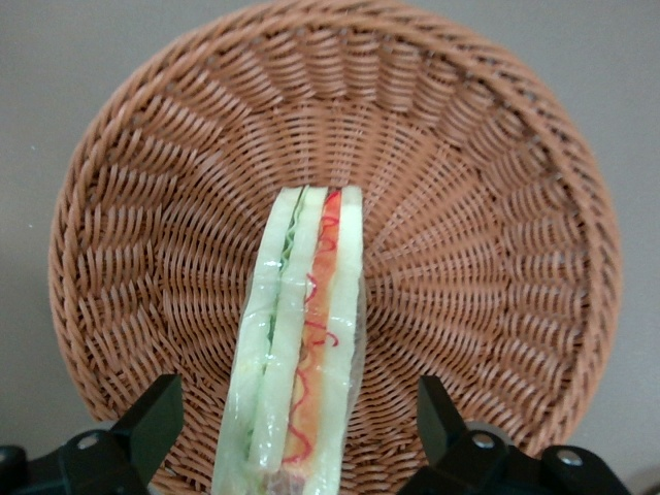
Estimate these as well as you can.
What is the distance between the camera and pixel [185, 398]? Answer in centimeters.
25.3 cm
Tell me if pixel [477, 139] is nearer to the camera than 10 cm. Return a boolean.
false
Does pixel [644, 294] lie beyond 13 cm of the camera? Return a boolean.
true
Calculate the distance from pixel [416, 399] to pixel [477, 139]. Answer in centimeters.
16.4 cm
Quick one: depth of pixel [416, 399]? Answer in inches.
10.2 in
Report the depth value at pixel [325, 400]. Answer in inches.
6.1 in
